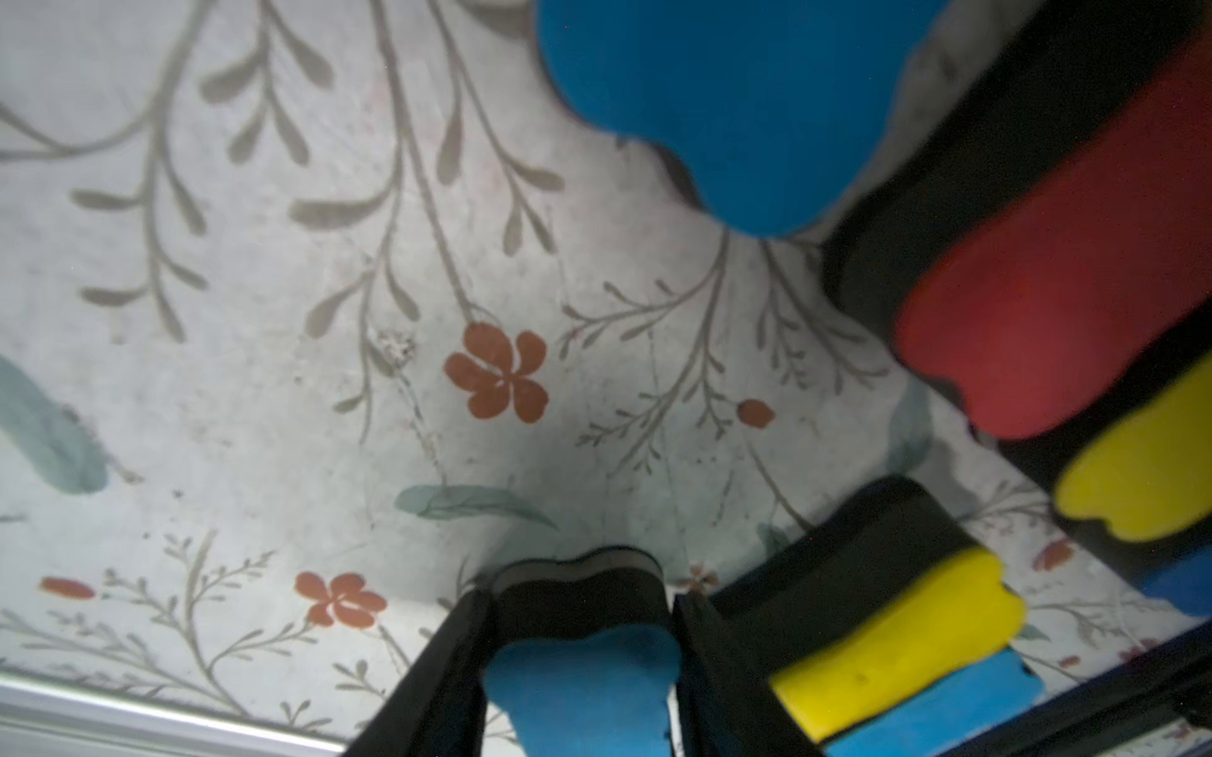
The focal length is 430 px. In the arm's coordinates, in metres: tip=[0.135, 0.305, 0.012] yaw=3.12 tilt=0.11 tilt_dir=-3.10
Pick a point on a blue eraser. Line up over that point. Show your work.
Blue eraser: at (581, 682)
Where the gripper would land: (589, 613)
Offset right in the picture ≈ -0.003 m
Offset up in the picture ≈ 0.000 m
Picture right, in the arm's axes = (cos(yaw), sin(yaw)) = (cos(3.12), sin(3.12)) = (-1.000, 0.022)
Picture up, in the arm's axes = (-sin(yaw), cos(yaw)) = (-0.022, -1.000)
Move = offset right × picture right + offset up × picture up = -0.003 × (-1.000, 0.022) + 0.000 × (-0.022, -1.000) = (0.003, 0.000) m
Target = tip + move = (0.135, 0.305) + (0.003, 0.000) = (0.138, 0.305) m
Length of the move = √(0.003² + 0.000²) = 0.003 m
Lined up before moving (within 0.02 m)? 0.003 < 0.02, so yes
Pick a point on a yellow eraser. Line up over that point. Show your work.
Yellow eraser: at (897, 641)
Where the gripper would land: (589, 613)
Offset right in the picture ≈ 0.062 m
Offset up in the picture ≈ 0.004 m
Picture right, in the arm's axes = (cos(yaw), sin(yaw)) = (cos(3.12), sin(3.12)) = (-1.000, 0.022)
Picture up, in the arm's axes = (-sin(yaw), cos(yaw)) = (-0.022, -1.000)
Move = offset right × picture right + offset up × picture up = 0.062 × (-1.000, 0.022) + 0.004 × (-0.022, -1.000) = (-0.062, -0.003) m
Target = tip + move = (0.135, 0.305) + (-0.062, -0.003) = (0.073, 0.302) m
Length of the move = √((-0.062)² + (-0.003)²) = 0.062 m
Lined up before moving (within 0.02 m)? 0.062 ≥ 0.02, so no
